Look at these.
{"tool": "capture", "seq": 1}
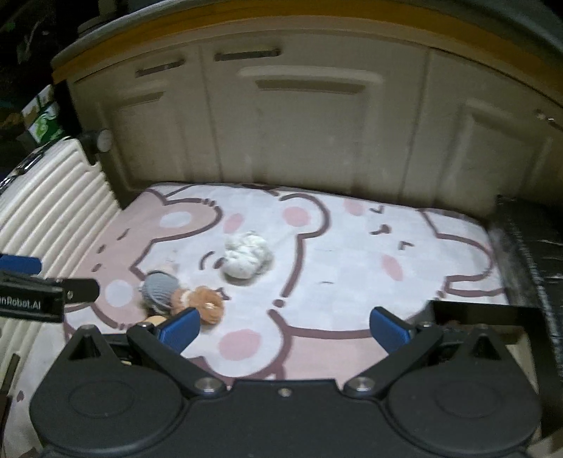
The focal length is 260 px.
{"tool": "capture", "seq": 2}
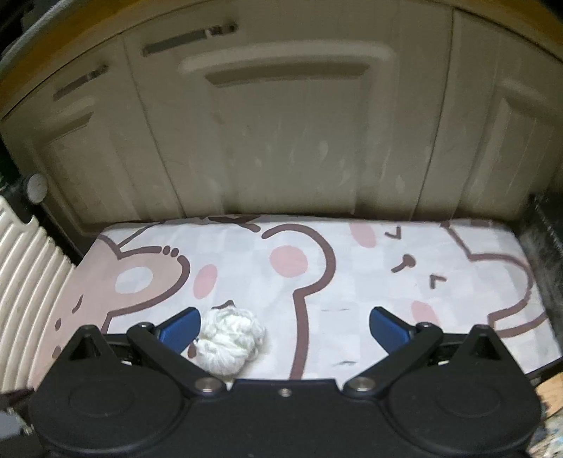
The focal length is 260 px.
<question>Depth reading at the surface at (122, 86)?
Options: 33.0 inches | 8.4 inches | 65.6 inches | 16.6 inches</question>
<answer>8.4 inches</answer>
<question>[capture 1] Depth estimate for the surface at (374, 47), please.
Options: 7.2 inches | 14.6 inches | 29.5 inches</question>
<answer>14.6 inches</answer>
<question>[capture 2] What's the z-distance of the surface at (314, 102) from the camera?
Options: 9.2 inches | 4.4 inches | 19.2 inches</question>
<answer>9.2 inches</answer>
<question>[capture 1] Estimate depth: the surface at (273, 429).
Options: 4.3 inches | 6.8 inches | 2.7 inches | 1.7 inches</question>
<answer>1.7 inches</answer>
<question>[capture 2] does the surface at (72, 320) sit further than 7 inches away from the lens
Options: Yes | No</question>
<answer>Yes</answer>
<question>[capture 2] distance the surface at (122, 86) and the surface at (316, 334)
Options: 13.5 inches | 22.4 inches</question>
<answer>13.5 inches</answer>
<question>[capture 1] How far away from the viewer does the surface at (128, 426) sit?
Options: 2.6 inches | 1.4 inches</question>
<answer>1.4 inches</answer>
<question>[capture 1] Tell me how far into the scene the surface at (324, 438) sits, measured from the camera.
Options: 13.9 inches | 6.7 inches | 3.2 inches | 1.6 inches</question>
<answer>1.6 inches</answer>
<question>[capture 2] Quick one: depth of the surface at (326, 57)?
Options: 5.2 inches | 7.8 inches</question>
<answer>7.8 inches</answer>
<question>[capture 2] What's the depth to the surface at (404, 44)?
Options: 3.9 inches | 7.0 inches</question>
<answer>7.0 inches</answer>
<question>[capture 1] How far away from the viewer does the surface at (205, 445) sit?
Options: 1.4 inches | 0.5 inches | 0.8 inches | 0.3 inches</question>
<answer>1.4 inches</answer>
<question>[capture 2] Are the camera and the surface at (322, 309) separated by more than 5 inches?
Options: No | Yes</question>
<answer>Yes</answer>
